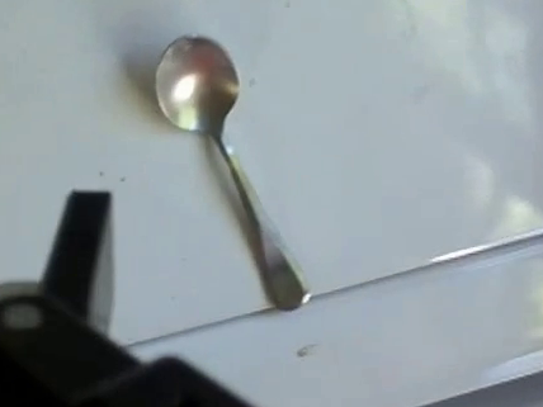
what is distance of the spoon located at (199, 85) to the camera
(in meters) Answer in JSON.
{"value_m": 0.398}
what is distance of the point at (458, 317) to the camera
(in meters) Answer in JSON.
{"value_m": 0.523}
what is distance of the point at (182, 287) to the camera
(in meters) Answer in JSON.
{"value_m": 0.449}
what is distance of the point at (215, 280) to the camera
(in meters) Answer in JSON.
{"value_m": 0.454}
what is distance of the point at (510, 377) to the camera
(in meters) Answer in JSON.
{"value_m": 0.559}
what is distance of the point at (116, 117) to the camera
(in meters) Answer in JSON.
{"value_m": 0.396}
